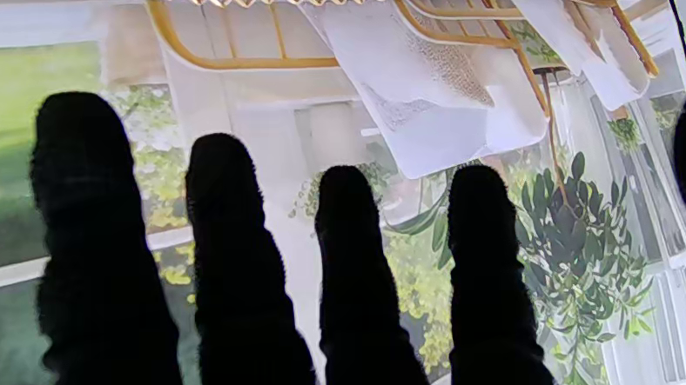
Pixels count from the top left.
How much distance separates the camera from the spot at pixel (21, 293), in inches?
14.2 in.
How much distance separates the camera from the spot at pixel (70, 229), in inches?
3.9 in.
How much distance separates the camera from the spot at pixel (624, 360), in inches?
31.2 in.
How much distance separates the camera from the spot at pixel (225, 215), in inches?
4.9 in.
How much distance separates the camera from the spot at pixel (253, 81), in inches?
18.3 in.
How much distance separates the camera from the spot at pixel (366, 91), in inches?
20.4 in.
